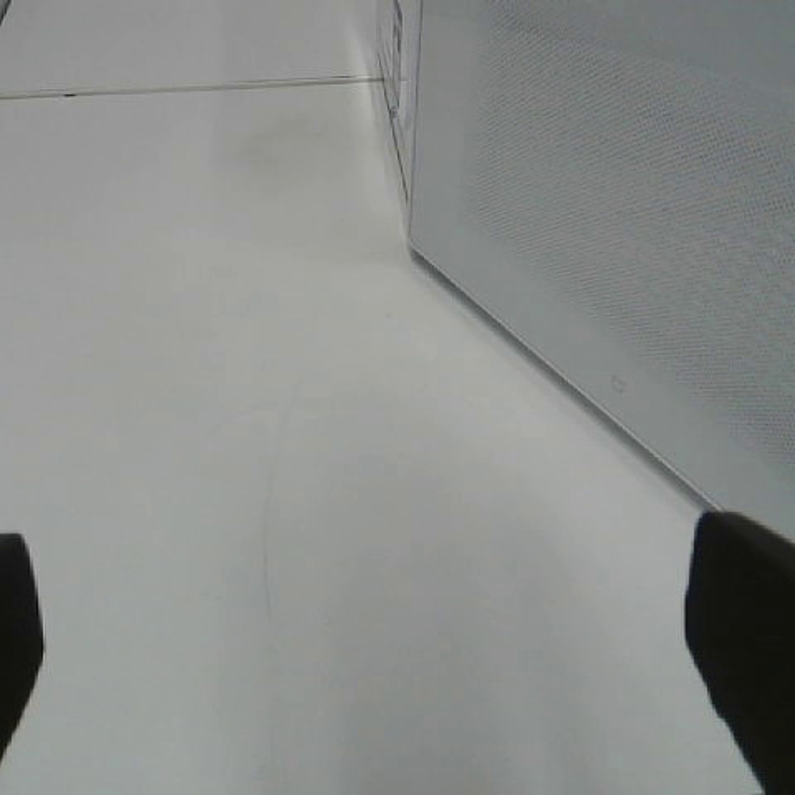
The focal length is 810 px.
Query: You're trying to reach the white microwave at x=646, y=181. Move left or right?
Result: right
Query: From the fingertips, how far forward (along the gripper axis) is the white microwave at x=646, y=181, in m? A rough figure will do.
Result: 0.26 m
